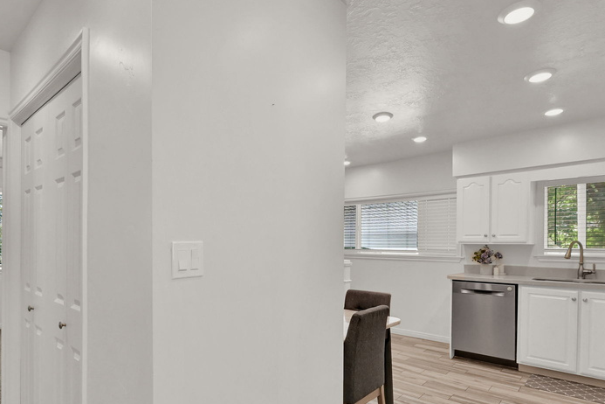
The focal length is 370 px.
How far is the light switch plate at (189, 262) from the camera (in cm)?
121.0
